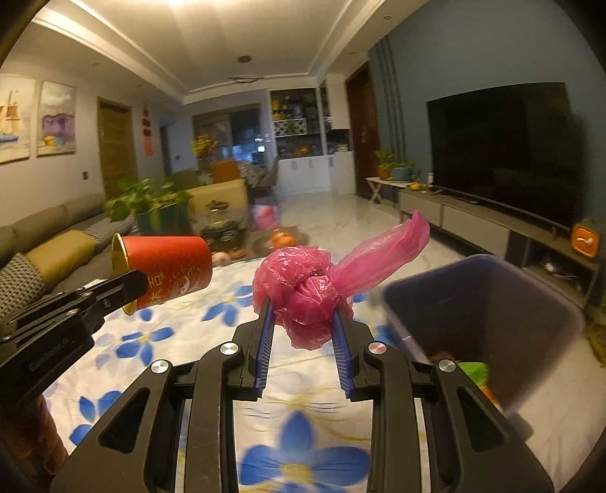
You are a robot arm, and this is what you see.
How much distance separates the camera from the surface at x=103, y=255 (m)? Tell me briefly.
It's about 1.22 meters away.
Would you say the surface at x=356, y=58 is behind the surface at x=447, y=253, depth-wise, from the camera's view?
yes
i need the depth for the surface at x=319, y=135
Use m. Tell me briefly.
Roughly 4.47 meters from the viewpoint.
